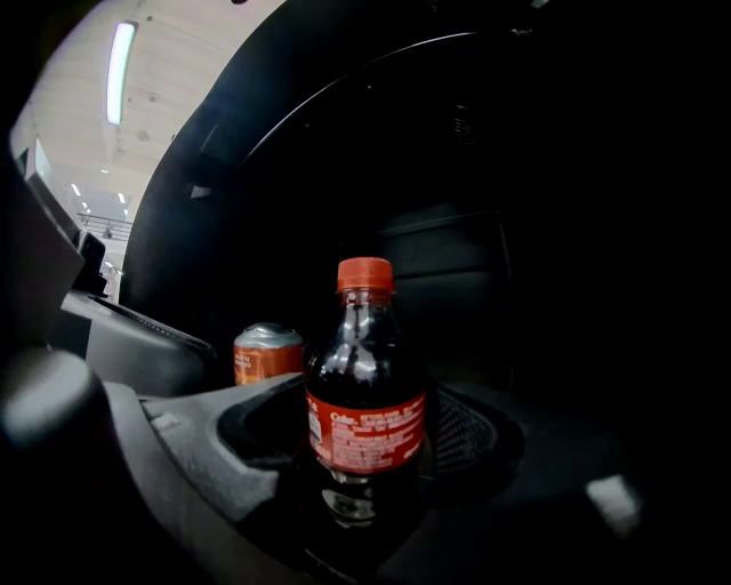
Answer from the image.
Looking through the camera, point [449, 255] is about 239 mm away.
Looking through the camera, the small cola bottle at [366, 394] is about 58 mm away.
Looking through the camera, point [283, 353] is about 125 mm away.
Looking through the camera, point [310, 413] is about 69 mm away.
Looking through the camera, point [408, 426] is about 61 mm away.
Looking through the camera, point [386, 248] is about 292 mm away.
